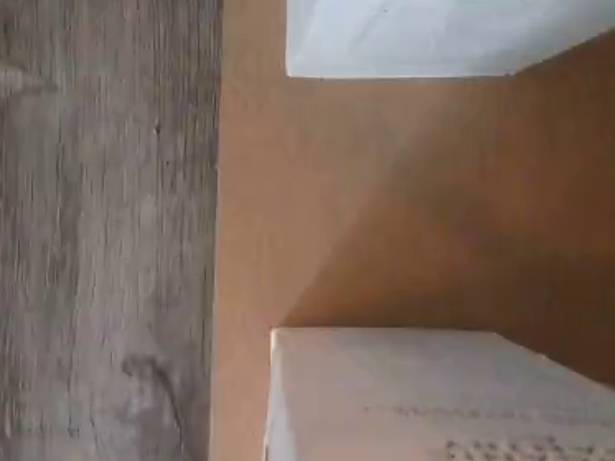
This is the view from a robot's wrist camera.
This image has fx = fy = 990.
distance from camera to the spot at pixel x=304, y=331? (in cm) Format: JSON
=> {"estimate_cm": 28.6}
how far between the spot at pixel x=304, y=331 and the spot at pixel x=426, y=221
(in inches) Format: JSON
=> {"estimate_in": 1.9}
